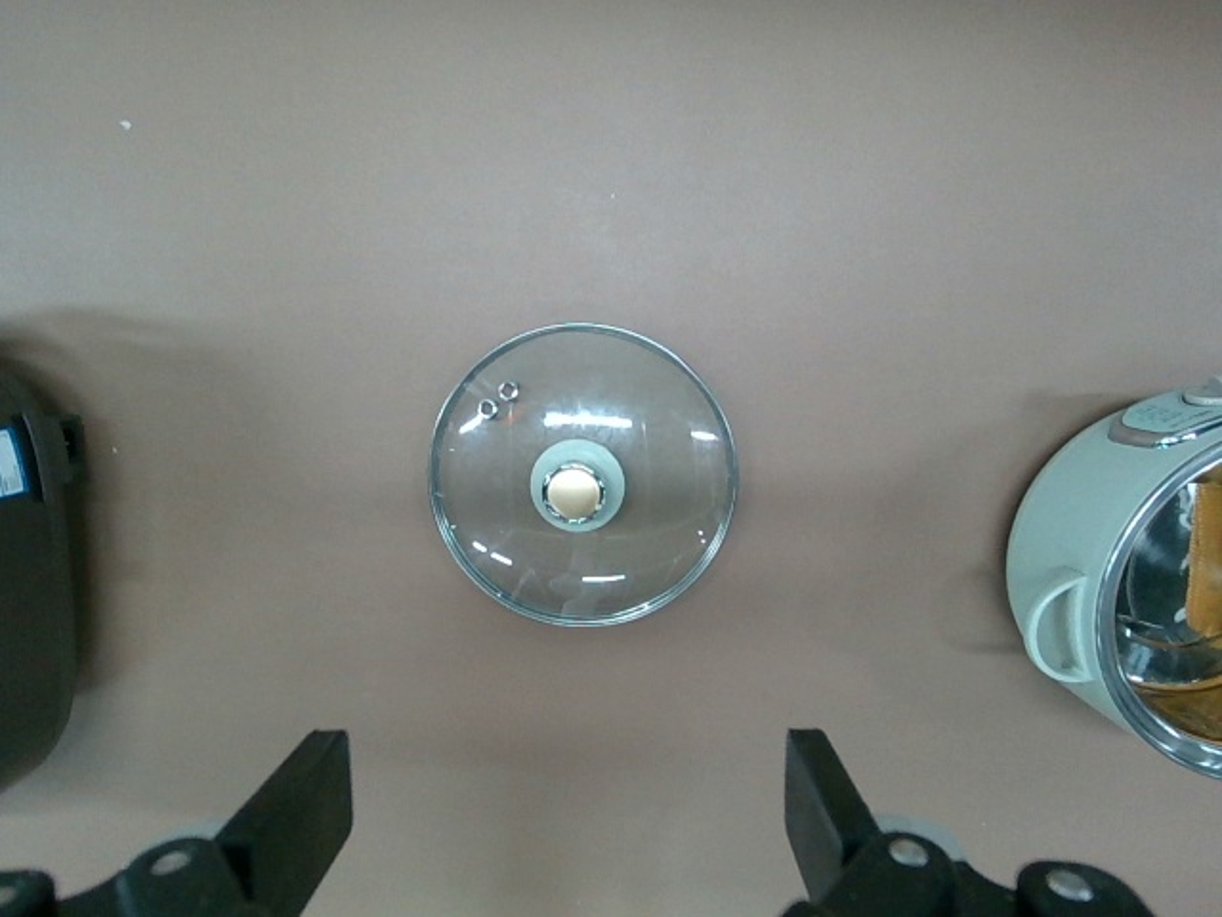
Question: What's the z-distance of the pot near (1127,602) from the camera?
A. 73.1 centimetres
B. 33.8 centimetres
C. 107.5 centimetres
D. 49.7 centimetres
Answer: D

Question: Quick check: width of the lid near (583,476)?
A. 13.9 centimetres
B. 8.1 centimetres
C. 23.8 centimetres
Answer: C

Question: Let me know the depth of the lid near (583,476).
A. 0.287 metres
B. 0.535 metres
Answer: B

